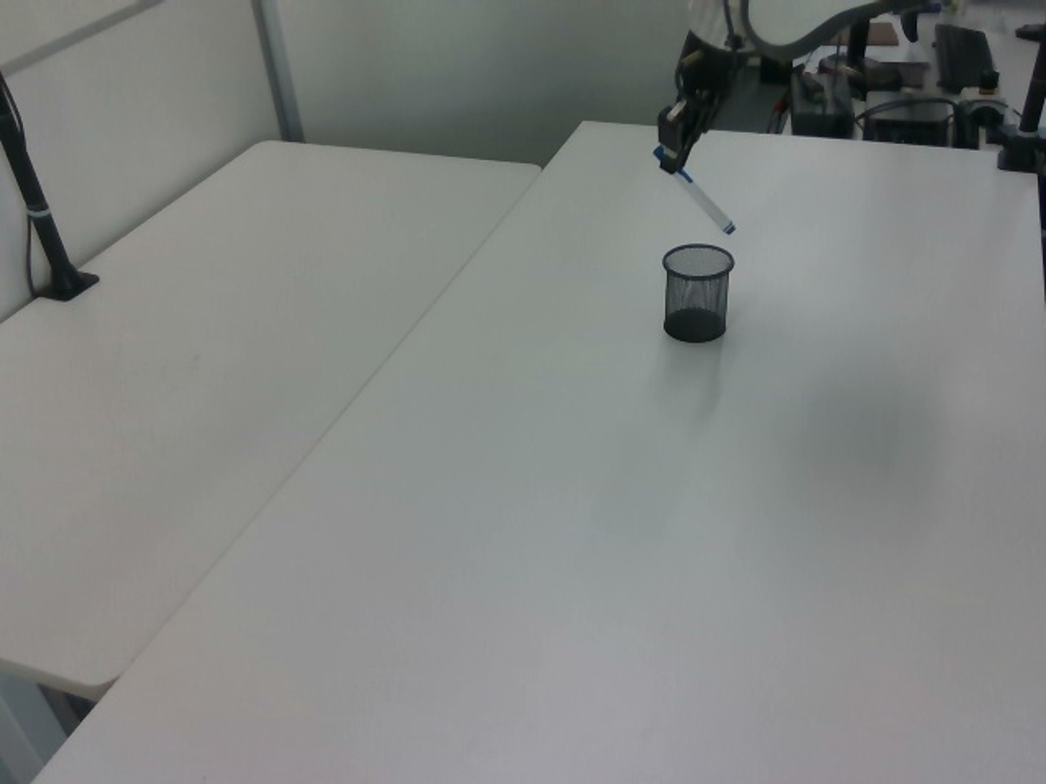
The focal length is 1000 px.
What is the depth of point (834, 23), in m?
0.942
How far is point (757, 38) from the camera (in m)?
0.981
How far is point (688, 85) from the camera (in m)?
1.152
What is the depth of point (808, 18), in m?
0.944
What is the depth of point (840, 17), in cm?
93.5
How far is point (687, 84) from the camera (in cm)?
115.2
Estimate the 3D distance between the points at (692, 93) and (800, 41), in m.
0.205
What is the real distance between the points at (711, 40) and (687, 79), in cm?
6.0
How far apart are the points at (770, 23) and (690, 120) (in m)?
0.233
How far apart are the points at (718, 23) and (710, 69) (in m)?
0.056
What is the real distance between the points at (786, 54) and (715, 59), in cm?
14.9
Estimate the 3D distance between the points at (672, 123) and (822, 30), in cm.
24.1
